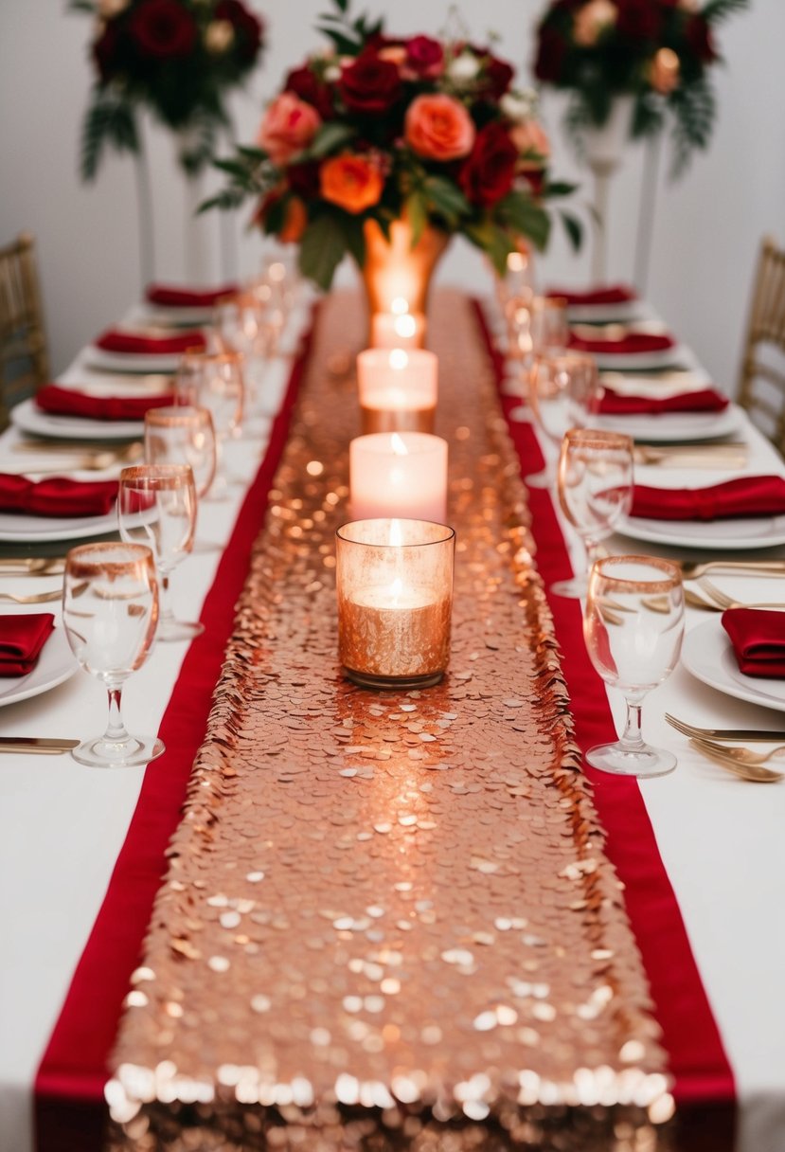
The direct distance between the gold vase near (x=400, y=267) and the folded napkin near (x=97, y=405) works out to 0.49 meters.
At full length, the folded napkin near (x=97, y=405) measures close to 0.19 meters.
